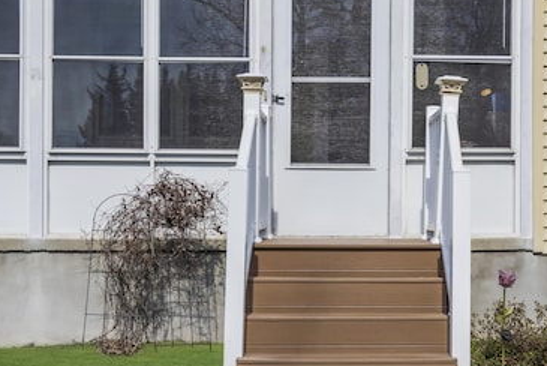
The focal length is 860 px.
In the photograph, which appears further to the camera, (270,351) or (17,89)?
(17,89)

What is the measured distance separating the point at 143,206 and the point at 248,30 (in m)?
1.71

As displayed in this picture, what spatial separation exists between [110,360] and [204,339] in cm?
88

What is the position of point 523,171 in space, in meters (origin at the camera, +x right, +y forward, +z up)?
(2.09, 7.02, 0.10)

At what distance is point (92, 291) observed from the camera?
7180 millimetres

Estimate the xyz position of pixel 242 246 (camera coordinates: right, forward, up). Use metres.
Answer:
(-0.20, 5.41, -0.40)

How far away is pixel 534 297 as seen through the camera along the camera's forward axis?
22.6 ft

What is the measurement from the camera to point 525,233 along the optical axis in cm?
698

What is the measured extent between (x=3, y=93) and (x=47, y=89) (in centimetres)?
37

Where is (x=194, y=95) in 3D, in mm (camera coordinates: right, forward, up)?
(-659, 7311, 732)

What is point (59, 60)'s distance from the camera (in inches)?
290

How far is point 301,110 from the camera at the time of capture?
728 cm

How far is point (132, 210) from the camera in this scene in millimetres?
7096

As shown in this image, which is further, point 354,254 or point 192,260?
point 192,260

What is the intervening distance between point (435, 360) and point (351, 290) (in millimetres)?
853

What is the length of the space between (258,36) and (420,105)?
1.47 meters

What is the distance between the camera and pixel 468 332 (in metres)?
5.25

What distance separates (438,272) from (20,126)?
3.70 m

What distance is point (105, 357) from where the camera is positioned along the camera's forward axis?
665 centimetres

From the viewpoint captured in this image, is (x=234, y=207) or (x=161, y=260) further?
(x=161, y=260)

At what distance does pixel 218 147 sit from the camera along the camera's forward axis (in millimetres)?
7260
